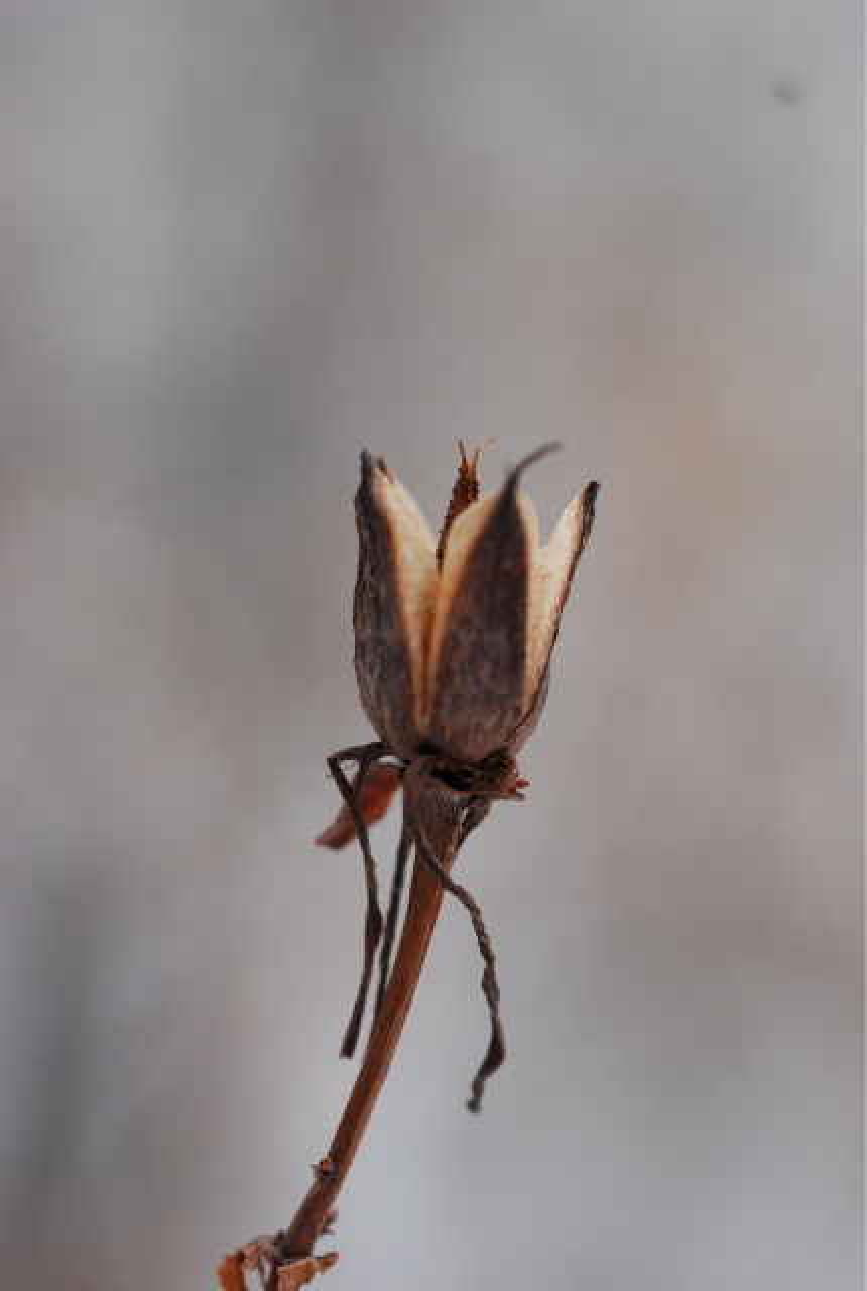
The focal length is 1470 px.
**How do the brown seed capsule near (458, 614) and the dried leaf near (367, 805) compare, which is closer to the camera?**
Pretty sure it's the brown seed capsule.

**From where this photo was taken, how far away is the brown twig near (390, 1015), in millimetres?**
It's roughly 88 mm from the lens.

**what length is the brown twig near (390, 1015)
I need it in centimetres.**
It comes to about 3.2 cm.

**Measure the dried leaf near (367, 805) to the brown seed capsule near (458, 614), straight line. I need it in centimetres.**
2.9 cm or so.

